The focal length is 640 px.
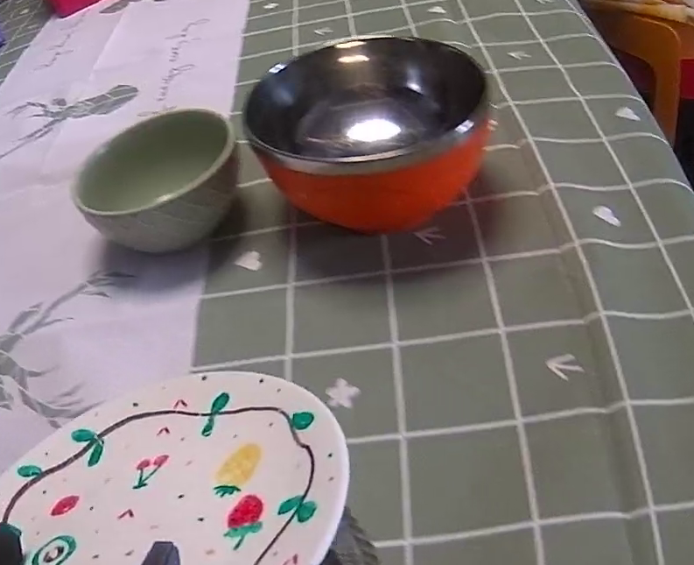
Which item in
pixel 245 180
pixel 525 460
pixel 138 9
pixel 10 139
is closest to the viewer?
pixel 525 460

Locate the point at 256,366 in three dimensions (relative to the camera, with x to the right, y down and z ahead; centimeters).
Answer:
(-4.2, 3.9, 30.6)

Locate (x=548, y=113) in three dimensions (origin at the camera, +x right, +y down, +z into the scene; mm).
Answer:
(135, -115, 414)

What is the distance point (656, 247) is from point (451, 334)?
126mm

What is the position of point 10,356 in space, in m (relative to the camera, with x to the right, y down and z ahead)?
(-0.192, 0.038, 0.341)

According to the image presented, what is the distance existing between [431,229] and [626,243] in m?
0.106

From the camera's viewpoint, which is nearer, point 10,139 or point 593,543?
point 593,543

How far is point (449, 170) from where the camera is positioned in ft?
1.003

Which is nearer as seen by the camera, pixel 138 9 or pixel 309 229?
pixel 309 229

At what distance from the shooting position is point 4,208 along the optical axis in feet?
1.509

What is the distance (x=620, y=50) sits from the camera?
36.24 inches

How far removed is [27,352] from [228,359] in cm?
12.7

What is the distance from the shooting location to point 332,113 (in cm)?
36.7

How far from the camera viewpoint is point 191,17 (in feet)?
2.118

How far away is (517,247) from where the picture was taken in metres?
0.334

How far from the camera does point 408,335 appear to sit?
12.03 inches

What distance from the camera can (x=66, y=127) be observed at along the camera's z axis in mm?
526

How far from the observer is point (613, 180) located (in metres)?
0.361

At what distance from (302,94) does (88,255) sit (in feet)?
0.541

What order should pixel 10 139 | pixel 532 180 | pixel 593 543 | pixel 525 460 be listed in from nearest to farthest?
pixel 593 543 → pixel 525 460 → pixel 532 180 → pixel 10 139

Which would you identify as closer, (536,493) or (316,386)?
(536,493)

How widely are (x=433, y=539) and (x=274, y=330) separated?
0.132 metres

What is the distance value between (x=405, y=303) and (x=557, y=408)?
0.300ft
